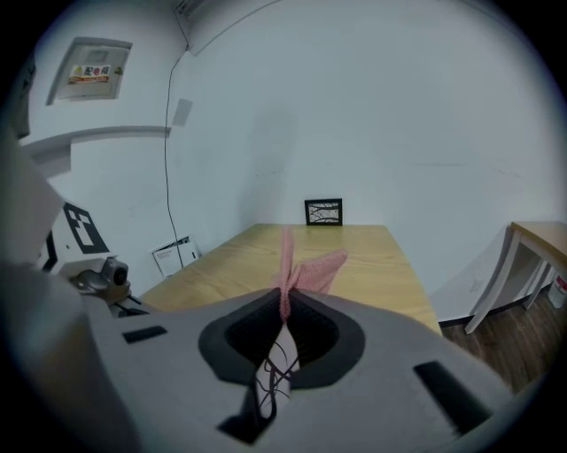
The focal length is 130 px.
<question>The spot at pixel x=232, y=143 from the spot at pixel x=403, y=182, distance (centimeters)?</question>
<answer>75.8</answer>
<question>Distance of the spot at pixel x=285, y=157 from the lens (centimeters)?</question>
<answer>51.3</answer>
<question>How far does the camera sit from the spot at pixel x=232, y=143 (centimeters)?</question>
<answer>59.3</answer>
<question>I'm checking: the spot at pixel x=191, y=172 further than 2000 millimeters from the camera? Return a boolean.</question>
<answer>False</answer>
